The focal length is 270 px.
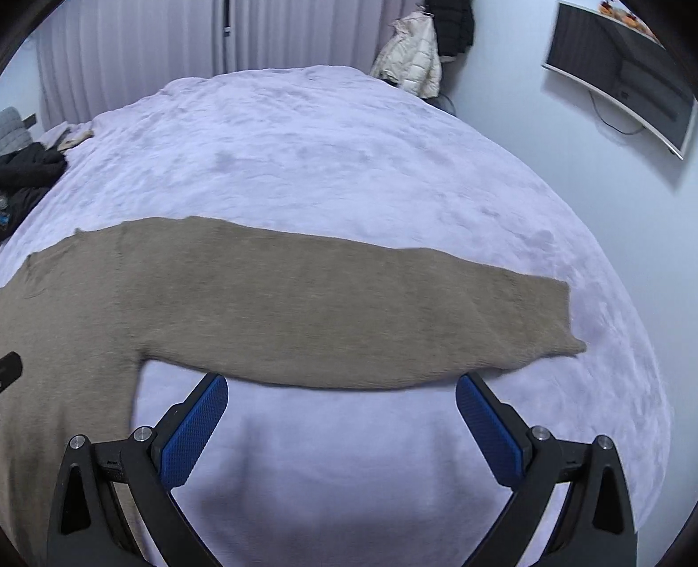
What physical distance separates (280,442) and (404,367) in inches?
3.51

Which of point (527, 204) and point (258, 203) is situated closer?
point (258, 203)

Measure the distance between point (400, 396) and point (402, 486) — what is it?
0.186 feet

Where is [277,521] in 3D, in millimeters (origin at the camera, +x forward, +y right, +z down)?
(99, -37, 125)

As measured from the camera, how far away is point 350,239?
0.24m

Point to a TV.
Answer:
[623,70]

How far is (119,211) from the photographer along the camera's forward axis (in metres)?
0.26

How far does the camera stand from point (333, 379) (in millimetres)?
159

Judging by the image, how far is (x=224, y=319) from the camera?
18.2cm

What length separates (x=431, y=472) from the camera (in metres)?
0.12

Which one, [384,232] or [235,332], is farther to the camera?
[384,232]

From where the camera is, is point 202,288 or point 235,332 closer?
point 235,332

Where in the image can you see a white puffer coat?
(412, 55)

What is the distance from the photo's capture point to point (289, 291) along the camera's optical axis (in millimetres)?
201

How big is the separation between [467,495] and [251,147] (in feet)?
1.45

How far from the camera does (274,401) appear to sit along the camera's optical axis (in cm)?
14.8

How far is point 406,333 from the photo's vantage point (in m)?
0.18

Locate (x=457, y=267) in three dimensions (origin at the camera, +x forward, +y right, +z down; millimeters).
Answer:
(224, 94, -15)

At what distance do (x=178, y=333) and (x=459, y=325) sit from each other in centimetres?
20.5
